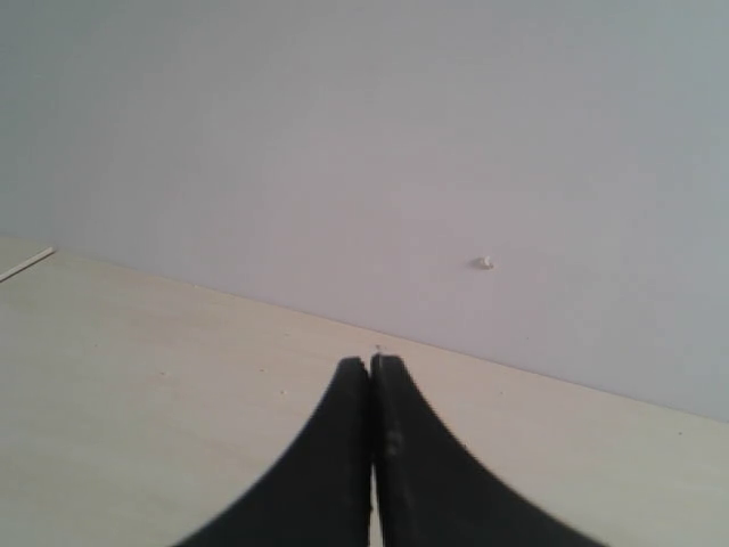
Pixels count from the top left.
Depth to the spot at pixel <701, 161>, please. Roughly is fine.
The spot at pixel <701, 161> sits 578 mm from the camera.
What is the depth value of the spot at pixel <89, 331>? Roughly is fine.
From where the picture was taken, the spot at pixel <89, 331> is about 583 mm away.
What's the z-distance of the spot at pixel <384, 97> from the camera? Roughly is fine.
Seen from the camera, the spot at pixel <384, 97> lies at a depth of 590 mm.
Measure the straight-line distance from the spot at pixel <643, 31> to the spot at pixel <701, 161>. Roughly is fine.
The Euclidean distance from the spot at pixel <643, 31> to the spot at pixel <701, 161> measures 148 mm.
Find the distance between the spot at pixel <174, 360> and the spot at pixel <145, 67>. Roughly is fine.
A string stretched from the spot at pixel <174, 360> to the spot at pixel <145, 67> would measure 314 mm.
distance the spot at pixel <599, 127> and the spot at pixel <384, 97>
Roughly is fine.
The actual distance between the spot at pixel <599, 127> and the spot at pixel <384, 97> is close to 222 mm.
